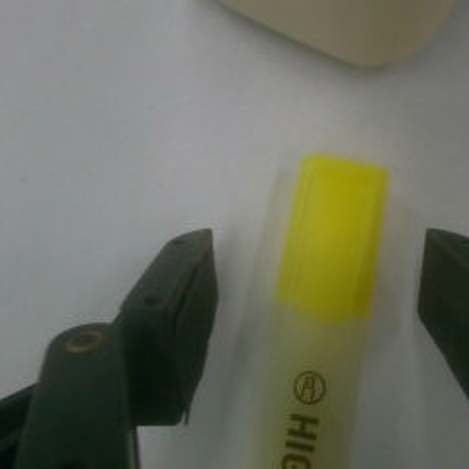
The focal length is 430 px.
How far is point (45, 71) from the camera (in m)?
0.127
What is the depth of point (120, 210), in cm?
11.9
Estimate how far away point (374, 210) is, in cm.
10.9
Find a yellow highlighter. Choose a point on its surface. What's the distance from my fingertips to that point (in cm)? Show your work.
Where the fingertips would meet: pixel (313, 262), depth ≈ 11.4 cm
Yellow highlighter: pixel (307, 391), depth ≈ 10.4 cm
Ahead = object depth − fingertip depth = 10.4 − 11.4 = -1.0 cm
Right of the fingertips ≈ -0.2 cm
Down from the fingertips ≈ 3.1 cm
Straight-line distance = √(ahead² + right² + down²) = √((-1.0)² + (-0.2)² + 3.1²) = 3.3 cm
